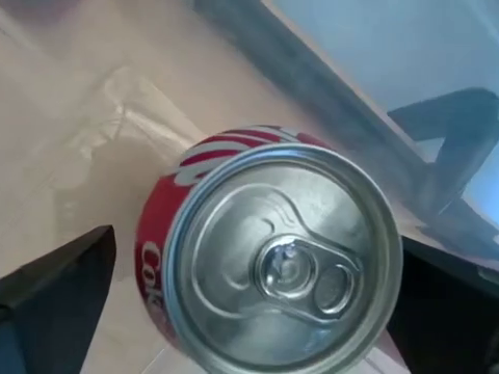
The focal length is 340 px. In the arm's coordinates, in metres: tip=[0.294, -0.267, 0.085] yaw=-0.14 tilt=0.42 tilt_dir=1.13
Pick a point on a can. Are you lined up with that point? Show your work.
Can: at (270, 258)
Spot straight below the gripper: (235, 244)
Gap right in the image: about -0.001 m
Gap up in the image: about 0.002 m
Image right, in the arm's axes = (cos(yaw), sin(yaw)) = (cos(-0.14), sin(-0.14)) = (0.990, -0.140)
Image up, in the arm's axes = (-sin(yaw), cos(yaw)) = (0.140, 0.990)
Move = gap right * image right + gap up * image up = -0.001 * (0.990, -0.140) + 0.002 * (0.140, 0.990) = (-0.001, 0.002) m
Goal = tip + move = (0.294, -0.267) + (-0.001, 0.002) = (0.293, -0.265) m
Length of the move = sqrt((-0.001)^2 + 0.002^2) = 0.002 m
Lined up (within 0.02 m)? 0.002 < 0.02, so yes
